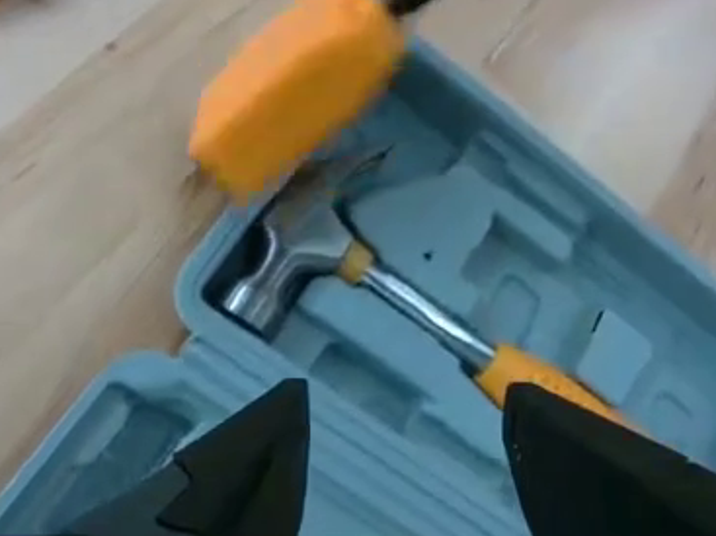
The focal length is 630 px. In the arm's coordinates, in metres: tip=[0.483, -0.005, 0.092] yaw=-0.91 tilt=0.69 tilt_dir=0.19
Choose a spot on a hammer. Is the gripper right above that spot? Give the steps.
Hammer: at (311, 250)
Going straight down, the gripper lands at: (316, 427)
Error right in the image ≈ -0.001 m
Error up in the image ≈ 0.050 m
Image right, in the arm's axes = (cos(yaw), sin(yaw)) = (cos(-0.91), sin(-0.91)) = (0.614, -0.790)
Image up, in the arm's axes = (-sin(yaw), cos(yaw)) = (0.790, 0.614)
Move = error right × image right + error up × image up = -0.001 × (0.614, -0.790) + 0.050 × (0.790, 0.614) = (0.039, 0.031) m
Target = tip + move = (0.483, -0.005) + (0.039, 0.031) = (0.522, 0.026) m
Length of the move = √(0.039² + 0.031²) = 0.050 m
Lined up (within 0.02 m)? 0.050 ≥ 0.02, so no
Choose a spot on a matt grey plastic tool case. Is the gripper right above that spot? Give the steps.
Matt grey plastic tool case: at (480, 213)
Going straight down, the gripper lands at: (316, 427)
Error right in the image ≈ 0.057 m
Error up in the image ≈ 0.070 m
Image right, in the arm's axes = (cos(yaw), sin(yaw)) = (cos(-0.91), sin(-0.91)) = (0.614, -0.790)
Image up, in the arm's axes = (-sin(yaw), cos(yaw)) = (0.790, 0.614)
Move = error right × image right + error up × image up = 0.057 × (0.614, -0.790) + 0.070 × (0.790, 0.614) = (0.090, -0.002) m
Target = tip + move = (0.483, -0.005) + (0.090, -0.002) = (0.573, -0.007) m
Length of the move = √(0.090² + (-0.002)²) = 0.090 m
Lined up (within 0.02 m)? 0.090 ≥ 0.02, so no
